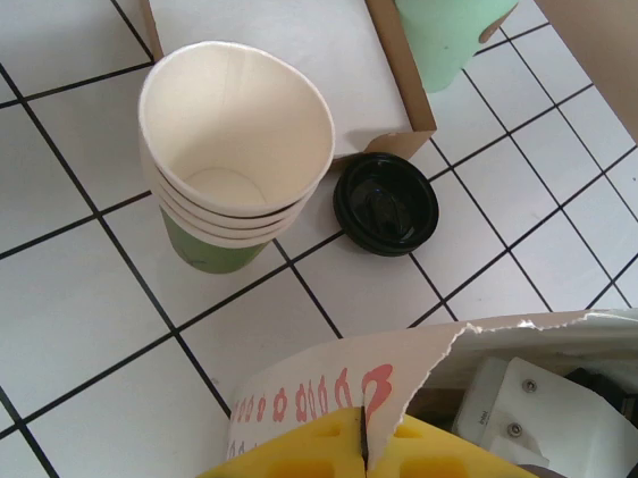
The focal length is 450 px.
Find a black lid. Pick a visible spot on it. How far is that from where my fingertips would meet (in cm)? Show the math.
Where the fingertips would meet: pixel (367, 431), depth: about 9.4 cm
Black lid: pixel (384, 200), depth: about 39.0 cm
Forward = object depth - fingertip depth = 39.0 - 9.4 = 29.6 cm
Right of the fingertips: about 1.9 cm
Down from the fingertips: about -9.3 cm
Total distance = sqrt(forward^2 + right^2 + down^2) = sqrt(29.6^2 + 1.9^2 + (-9.3)^2) = 31.1 cm
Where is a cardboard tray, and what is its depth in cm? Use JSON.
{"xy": [402, 143], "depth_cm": 38.7}
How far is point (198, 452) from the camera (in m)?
0.297
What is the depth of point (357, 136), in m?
0.385
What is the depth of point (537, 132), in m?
0.519
